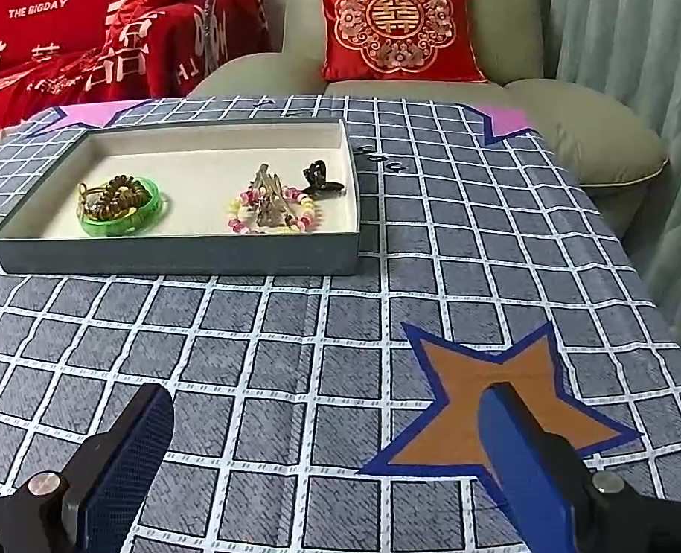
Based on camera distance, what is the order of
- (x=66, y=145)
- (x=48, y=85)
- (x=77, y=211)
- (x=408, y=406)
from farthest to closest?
1. (x=48, y=85)
2. (x=66, y=145)
3. (x=77, y=211)
4. (x=408, y=406)

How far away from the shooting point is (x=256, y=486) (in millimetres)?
200

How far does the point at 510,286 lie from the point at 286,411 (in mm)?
186

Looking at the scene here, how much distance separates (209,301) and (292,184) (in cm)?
16.0

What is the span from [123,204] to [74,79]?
0.975 m

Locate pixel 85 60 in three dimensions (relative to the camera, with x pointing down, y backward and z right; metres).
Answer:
(-0.670, -1.147, -0.784)

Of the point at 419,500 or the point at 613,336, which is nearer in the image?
the point at 419,500

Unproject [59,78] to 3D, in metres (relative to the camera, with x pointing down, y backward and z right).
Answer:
(-0.551, -1.013, -0.776)

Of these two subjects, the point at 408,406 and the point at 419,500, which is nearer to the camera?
the point at 419,500

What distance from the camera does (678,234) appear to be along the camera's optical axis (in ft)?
2.360

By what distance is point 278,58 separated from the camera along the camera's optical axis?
3.231 ft

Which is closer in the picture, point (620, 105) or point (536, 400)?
point (536, 400)

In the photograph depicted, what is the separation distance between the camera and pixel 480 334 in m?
0.282

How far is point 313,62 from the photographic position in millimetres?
1094

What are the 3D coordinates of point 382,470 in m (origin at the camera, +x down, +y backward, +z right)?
(0.095, -0.211, 0.021)

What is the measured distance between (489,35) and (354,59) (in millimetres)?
412

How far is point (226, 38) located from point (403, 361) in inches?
53.56

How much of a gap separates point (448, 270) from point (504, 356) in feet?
0.278

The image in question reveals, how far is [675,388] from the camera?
0.241 m

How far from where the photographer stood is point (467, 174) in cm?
45.1

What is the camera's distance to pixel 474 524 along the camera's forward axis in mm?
187

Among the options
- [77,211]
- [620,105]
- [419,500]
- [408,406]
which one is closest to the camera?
[419,500]

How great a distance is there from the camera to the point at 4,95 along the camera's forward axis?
3.266 feet
